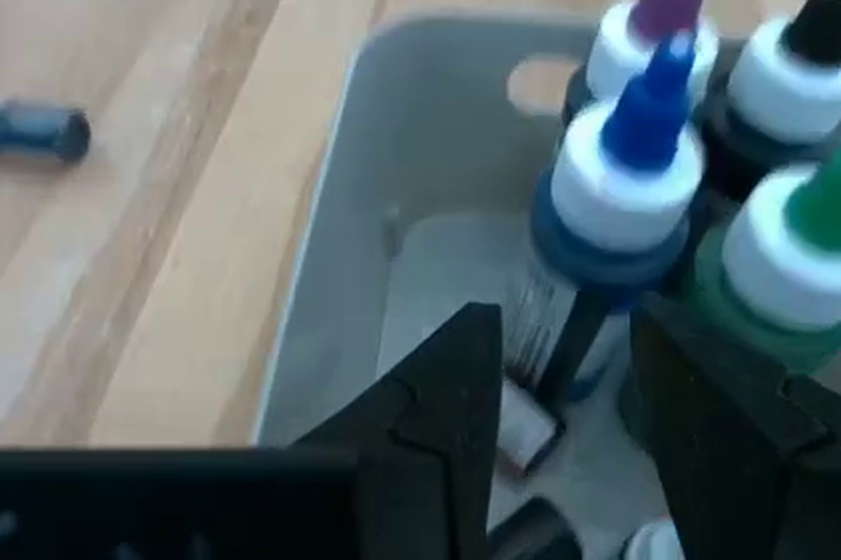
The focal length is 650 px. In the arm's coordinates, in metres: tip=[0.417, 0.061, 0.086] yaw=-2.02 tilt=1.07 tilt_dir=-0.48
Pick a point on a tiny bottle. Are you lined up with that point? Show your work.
Tiny bottle: pixel (614, 192)
Spot straight below the gripper: (527, 461)
Offset right in the image ≈ 0.009 m
Offset up in the image ≈ 0.021 m
Image right, in the arm's axes = (cos(yaw), sin(yaw)) = (cos(-2.02), sin(-2.02)) = (-0.434, -0.901)
Image up, in the arm's axes = (-sin(yaw), cos(yaw)) = (0.901, -0.434)
Move = offset right × image right + offset up × image up = 0.009 × (-0.434, -0.901) + 0.021 × (0.901, -0.434) = (0.015, -0.017) m
Goal = tip + move = (0.417, 0.061) + (0.015, -0.017) = (0.432, 0.044) m
Length of the move = √(0.015² + (-0.017)²) = 0.023 m
Lined up (within 0.02 m)? 0.023 ≥ 0.02, so no
